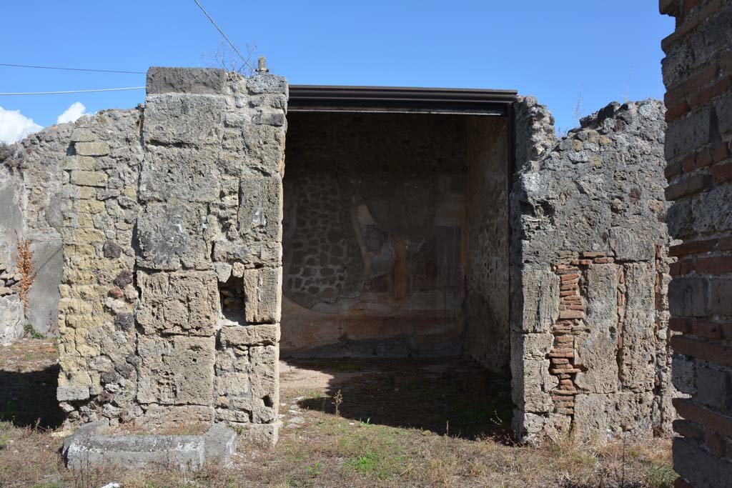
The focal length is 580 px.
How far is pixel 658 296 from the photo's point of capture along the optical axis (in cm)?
539

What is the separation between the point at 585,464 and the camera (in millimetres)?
4762

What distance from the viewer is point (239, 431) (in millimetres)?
5023

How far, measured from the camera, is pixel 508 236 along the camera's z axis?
8.12 meters

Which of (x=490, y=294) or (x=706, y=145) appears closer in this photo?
(x=706, y=145)

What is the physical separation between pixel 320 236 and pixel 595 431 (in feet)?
20.6

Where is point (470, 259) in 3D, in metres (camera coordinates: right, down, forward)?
(1.84, 0.28, 10.27)

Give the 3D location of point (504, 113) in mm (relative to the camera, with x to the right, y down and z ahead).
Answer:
(1816, -1718, 7633)

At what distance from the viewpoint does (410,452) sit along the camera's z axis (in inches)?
202

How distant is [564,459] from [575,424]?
48cm

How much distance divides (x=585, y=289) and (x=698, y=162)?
3061 mm

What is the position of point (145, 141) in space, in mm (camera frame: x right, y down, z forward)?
(-1932, -902, 5094)

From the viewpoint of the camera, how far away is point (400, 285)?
10.5 m

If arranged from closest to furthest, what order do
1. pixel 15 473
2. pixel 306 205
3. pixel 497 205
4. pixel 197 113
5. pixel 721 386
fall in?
pixel 721 386 < pixel 15 473 < pixel 197 113 < pixel 497 205 < pixel 306 205

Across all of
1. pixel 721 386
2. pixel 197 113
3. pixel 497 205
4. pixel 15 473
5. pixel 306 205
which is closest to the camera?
pixel 721 386

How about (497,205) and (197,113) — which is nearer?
(197,113)

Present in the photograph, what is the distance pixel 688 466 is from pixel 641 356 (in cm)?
313

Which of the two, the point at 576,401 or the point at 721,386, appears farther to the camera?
the point at 576,401

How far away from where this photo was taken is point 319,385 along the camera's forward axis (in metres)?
7.98

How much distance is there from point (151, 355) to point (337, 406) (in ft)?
7.55

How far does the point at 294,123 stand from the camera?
33.9 ft

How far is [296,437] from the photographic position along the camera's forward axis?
548cm

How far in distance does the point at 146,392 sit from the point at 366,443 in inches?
78.4
